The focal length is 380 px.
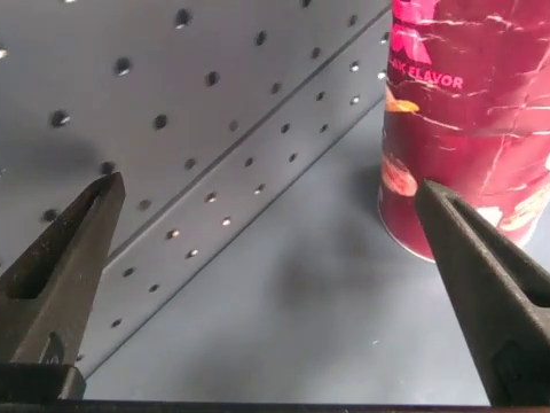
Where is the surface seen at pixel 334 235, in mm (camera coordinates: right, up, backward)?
(30, -15, -197)

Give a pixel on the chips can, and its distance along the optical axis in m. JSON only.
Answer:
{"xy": [479, 115], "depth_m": 0.109}

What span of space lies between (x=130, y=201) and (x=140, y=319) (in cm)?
7.4

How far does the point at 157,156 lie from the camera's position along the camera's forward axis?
141mm

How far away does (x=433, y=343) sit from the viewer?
16.3 centimetres

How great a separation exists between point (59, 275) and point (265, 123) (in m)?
0.115

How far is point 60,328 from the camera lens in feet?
0.263

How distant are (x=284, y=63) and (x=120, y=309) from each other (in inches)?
5.30

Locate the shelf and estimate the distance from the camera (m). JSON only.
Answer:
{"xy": [308, 310], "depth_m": 0.179}

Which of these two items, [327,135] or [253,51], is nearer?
[253,51]

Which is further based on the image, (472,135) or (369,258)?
(369,258)

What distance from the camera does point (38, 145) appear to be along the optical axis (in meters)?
0.107

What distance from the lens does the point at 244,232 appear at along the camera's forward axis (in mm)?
206

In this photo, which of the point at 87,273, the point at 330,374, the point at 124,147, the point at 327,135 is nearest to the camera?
the point at 87,273

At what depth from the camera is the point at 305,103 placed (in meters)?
0.183

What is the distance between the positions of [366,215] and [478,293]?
0.106 metres

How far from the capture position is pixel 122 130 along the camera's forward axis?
124 mm

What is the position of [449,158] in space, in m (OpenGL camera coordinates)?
(0.055, 0.015, -0.124)

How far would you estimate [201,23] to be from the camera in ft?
0.403
